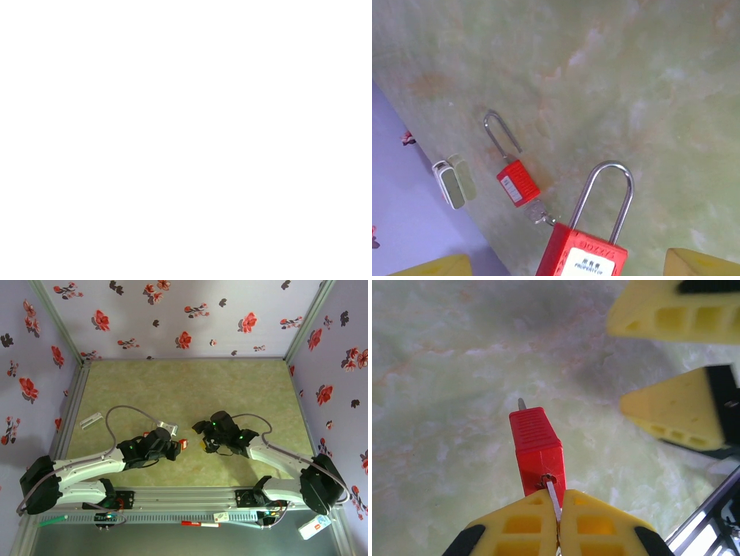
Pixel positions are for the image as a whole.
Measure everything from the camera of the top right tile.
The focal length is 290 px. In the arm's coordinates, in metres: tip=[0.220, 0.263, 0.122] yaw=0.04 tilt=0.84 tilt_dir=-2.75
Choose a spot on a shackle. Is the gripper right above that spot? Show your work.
Shackle: pixel (604, 193)
Going straight down, the gripper lands at: (708, 132)
Gap right in the image ≈ -0.059 m
Gap up in the image ≈ -0.090 m
Image right, in the arm's axes = (cos(yaw), sin(yaw)) = (cos(0.04), sin(0.04)) = (0.999, 0.040)
Image up, in the arm's axes = (-sin(yaw), cos(yaw)) = (-0.040, 0.999)
Move = gap right × image right + gap up × image up = -0.059 × (0.999, 0.040) + (-0.090) × (-0.040, 0.999) = (-0.055, -0.092) m
Goal = tip + move = (0.220, 0.263) + (-0.055, -0.092) = (0.165, 0.171) m
Distance to move = √((-0.055)² + (-0.092)²) = 0.107 m
Lined up (within 0.02 m)? 0.107 ≥ 0.02, so no
